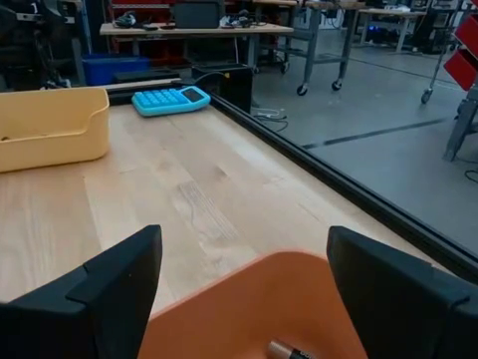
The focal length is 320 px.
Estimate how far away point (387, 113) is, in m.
3.39
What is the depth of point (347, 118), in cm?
326.3
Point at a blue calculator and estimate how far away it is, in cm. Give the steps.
Location: (169, 98)
Edges: (133, 105), (210, 97)
Size in the image = √((210 - 133)² + (105 - 97)²) = 77 px
Actual size ≈ 16.7 cm
Depth = focal length × actual size / size in the image = 320 × 16.7 / 77 = 69.4 cm
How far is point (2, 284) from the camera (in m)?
0.29
